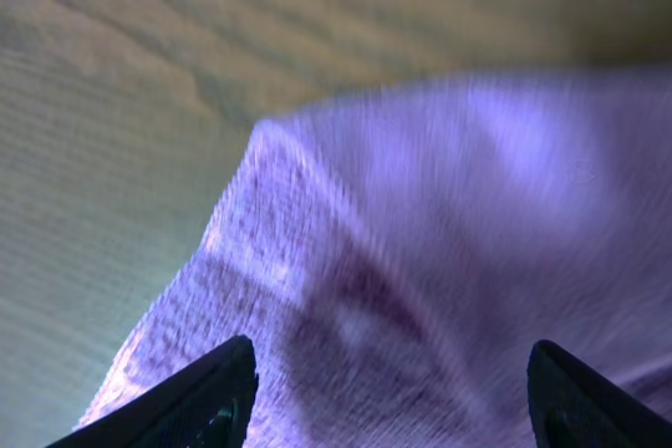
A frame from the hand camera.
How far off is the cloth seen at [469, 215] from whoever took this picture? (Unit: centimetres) 10.4 cm
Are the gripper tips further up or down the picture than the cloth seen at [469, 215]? down
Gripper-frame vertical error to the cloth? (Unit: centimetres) up 2.9 cm
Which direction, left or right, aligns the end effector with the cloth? right
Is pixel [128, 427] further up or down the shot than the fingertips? down
